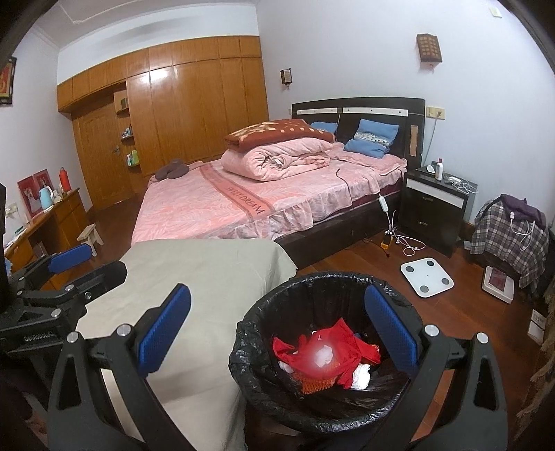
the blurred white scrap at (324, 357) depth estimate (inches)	14.0
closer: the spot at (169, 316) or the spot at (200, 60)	spot at (169, 316)
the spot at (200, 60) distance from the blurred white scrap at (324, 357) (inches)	148.4
